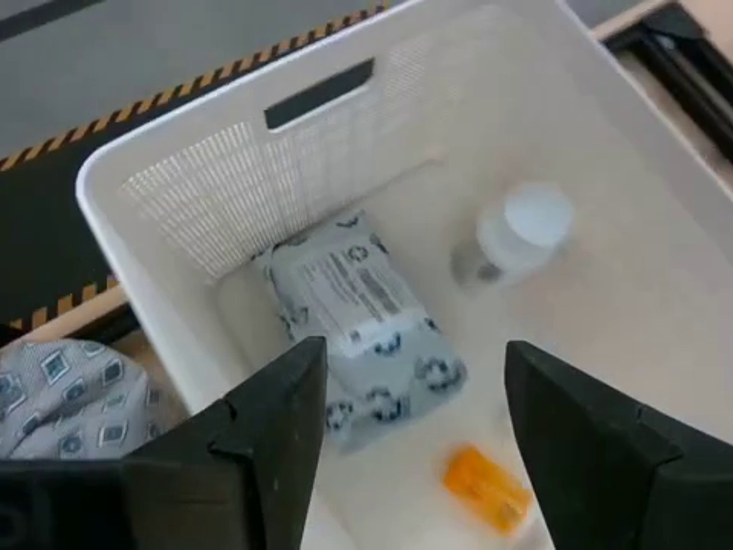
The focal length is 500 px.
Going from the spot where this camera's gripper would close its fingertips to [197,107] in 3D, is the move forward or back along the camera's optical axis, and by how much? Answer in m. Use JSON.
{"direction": "forward", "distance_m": 0.150}

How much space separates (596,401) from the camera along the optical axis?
0.07 metres

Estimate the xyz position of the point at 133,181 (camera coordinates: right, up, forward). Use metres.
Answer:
(-0.127, 0.051, 0.273)

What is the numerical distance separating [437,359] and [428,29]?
0.22 metres

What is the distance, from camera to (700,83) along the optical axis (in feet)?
1.76

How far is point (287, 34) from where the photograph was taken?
1.73 m

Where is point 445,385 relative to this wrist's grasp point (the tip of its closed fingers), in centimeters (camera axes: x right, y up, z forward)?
(4.6, -6.2, 25.6)

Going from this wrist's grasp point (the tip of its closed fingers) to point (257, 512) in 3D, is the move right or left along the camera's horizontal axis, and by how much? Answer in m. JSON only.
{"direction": "left", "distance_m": 0.027}

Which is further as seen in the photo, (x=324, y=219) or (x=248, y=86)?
(x=324, y=219)

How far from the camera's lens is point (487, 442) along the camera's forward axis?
42.0cm

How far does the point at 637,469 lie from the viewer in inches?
2.36

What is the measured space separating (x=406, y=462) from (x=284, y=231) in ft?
0.73

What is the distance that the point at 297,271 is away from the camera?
399mm

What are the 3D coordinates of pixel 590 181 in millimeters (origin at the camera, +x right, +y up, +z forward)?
(159, 66, 346)

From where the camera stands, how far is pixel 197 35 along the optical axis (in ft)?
5.59

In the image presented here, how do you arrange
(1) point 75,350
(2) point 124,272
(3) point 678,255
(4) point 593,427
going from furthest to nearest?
1. (1) point 75,350
2. (3) point 678,255
3. (2) point 124,272
4. (4) point 593,427

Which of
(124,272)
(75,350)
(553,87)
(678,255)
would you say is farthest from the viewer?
(75,350)

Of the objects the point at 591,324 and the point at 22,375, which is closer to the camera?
the point at 22,375

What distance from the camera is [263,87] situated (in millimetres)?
274

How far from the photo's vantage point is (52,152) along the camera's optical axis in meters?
1.51

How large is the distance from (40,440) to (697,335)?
0.44 m

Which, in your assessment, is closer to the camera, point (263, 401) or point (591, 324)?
point (263, 401)

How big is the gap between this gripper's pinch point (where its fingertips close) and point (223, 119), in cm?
21.9

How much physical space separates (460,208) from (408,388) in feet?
0.66

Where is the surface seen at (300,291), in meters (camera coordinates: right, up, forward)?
(-0.052, -0.013, 0.389)

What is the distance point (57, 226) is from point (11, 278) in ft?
0.61

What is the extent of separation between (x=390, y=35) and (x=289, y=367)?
0.26 m
